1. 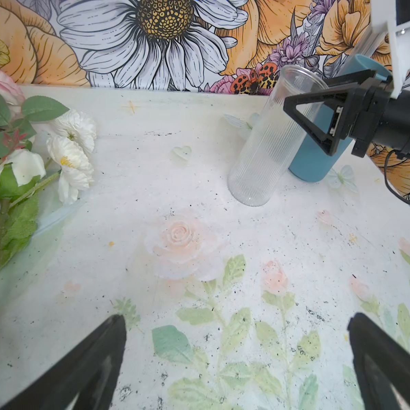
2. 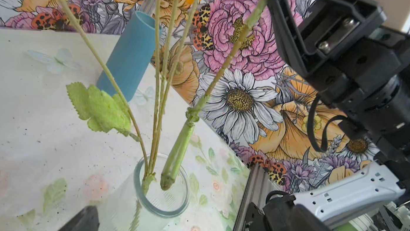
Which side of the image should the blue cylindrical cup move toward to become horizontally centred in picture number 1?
Left
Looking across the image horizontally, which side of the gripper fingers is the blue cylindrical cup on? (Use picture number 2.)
Left
